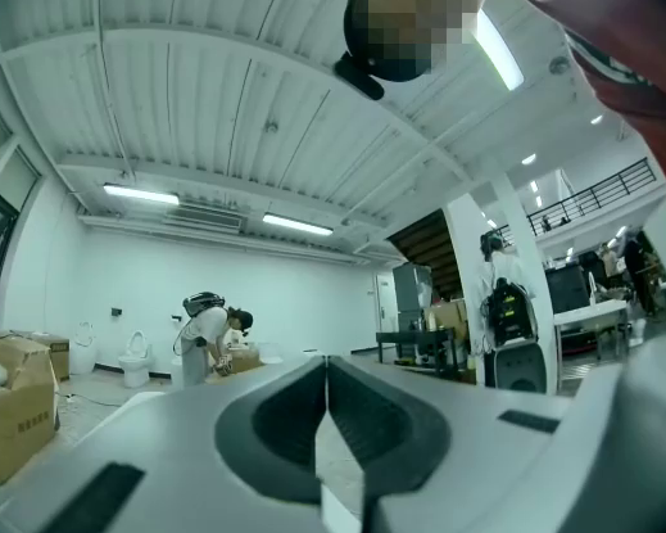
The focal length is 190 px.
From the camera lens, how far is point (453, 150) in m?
1.909

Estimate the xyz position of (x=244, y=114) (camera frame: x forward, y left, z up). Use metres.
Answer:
(1.440, 0.840, 1.440)

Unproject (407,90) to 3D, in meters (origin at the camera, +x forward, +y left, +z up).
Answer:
(1.277, -0.667, 1.552)

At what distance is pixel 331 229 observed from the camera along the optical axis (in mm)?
3116

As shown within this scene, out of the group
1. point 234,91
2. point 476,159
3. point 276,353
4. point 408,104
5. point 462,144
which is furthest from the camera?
point 276,353

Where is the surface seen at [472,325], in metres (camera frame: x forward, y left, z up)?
(2.090, -1.768, -0.757)

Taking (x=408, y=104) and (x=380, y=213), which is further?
(x=380, y=213)

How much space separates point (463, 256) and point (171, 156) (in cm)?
399.6

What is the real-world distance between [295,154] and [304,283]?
8.454 feet

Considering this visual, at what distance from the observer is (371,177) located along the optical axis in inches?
95.45

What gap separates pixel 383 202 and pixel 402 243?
113.2 centimetres

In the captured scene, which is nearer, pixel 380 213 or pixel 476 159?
pixel 476 159

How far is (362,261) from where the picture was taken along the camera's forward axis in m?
4.502

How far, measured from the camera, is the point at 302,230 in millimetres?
3646

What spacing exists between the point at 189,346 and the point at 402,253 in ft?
12.903

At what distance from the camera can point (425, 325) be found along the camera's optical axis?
2.513 m

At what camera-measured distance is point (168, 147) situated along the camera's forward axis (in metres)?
1.553

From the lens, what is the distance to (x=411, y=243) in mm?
3669

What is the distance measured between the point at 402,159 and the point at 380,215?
1.299m

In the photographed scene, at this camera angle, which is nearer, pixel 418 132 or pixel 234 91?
pixel 234 91

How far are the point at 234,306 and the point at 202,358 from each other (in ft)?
4.861

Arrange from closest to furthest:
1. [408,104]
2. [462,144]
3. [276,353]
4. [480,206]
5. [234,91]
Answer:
[234,91] < [408,104] < [462,144] < [276,353] < [480,206]

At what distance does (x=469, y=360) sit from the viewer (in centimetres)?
189.3
